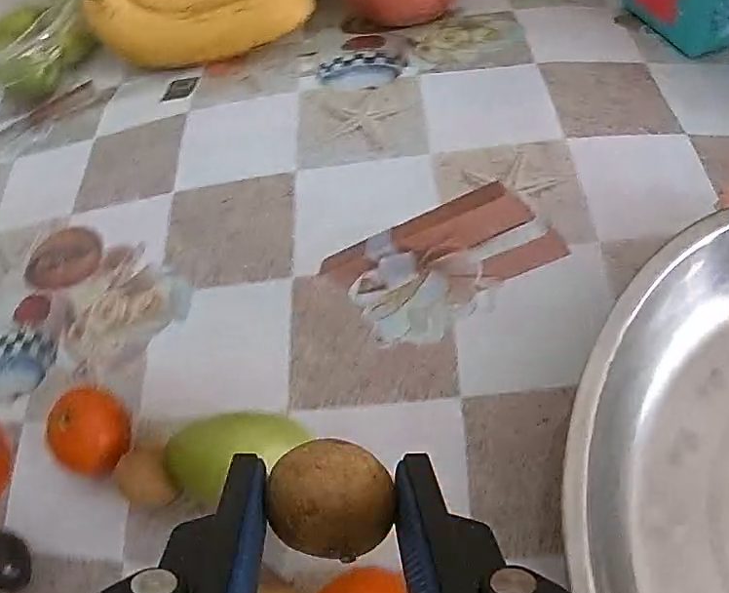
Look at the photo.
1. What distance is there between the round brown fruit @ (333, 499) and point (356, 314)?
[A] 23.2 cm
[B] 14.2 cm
[B] 14.2 cm
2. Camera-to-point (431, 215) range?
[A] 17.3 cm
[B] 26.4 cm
[B] 26.4 cm
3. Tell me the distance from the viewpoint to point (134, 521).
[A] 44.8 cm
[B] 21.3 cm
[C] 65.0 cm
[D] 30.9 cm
[B] 21.3 cm
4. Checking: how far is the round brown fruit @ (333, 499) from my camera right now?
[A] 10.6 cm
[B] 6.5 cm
[A] 10.6 cm
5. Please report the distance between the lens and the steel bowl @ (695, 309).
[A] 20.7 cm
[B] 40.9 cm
[A] 20.7 cm
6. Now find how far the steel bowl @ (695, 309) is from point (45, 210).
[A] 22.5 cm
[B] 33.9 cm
[B] 33.9 cm
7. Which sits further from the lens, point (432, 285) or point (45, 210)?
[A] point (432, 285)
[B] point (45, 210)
[B] point (45, 210)
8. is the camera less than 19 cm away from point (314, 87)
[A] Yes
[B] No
[B] No
